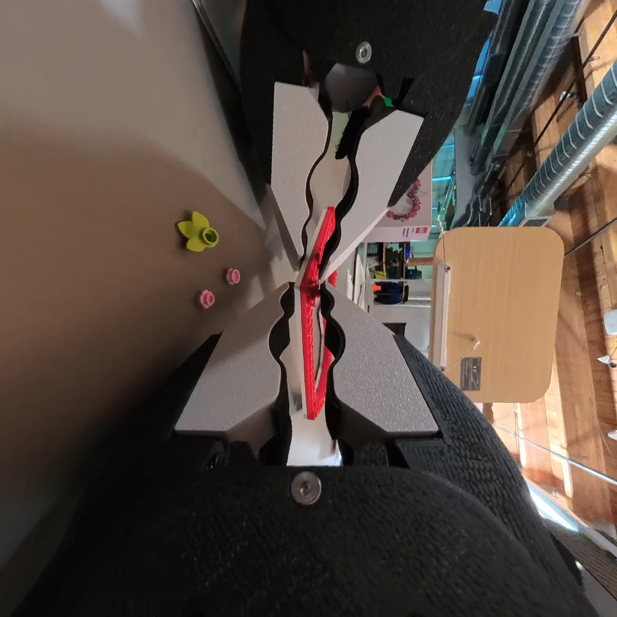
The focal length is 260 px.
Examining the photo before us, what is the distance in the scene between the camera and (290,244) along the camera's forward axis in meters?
0.157

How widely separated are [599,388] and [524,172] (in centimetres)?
390.7

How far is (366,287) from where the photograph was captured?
25.31 inches

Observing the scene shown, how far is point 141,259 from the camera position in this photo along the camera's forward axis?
0.274ft

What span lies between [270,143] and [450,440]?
13.3cm

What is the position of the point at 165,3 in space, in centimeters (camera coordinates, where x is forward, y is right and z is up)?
(8.9, -4.9, 10.5)

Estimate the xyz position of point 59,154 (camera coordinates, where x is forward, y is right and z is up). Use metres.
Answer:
(0.062, -0.060, 0.037)

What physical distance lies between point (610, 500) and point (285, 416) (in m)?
5.291

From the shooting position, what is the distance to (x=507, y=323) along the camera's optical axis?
50.1 centimetres

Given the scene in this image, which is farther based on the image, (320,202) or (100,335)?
(320,202)

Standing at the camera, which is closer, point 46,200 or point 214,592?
point 214,592

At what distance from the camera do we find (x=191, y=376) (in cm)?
7.9

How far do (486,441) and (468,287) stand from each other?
0.512m

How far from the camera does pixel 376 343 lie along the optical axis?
9.1 centimetres

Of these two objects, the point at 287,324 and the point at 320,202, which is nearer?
the point at 287,324

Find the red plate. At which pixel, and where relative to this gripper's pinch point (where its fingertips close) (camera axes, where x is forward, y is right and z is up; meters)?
(308,350), offset (0.014, 0.001, -0.041)

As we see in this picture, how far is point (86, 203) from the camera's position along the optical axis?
6.8 centimetres

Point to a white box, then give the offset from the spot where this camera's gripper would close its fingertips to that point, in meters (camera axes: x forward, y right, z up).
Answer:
(410,213), offset (0.363, 0.205, 0.175)

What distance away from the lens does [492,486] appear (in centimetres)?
5.4
